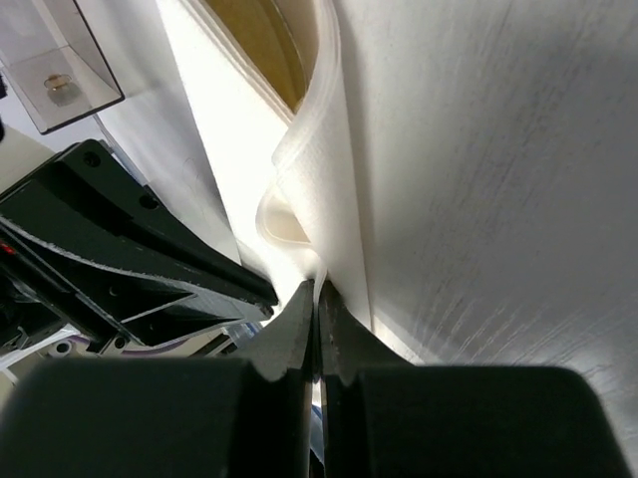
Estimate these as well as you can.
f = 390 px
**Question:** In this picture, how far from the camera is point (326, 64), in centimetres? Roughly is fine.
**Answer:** 8

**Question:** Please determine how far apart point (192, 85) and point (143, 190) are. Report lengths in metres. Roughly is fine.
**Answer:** 0.09

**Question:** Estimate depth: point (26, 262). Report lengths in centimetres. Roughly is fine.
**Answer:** 19

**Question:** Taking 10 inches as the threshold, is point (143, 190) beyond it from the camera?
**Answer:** no

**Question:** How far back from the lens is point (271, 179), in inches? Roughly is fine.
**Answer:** 5

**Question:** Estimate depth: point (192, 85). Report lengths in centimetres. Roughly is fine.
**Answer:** 12

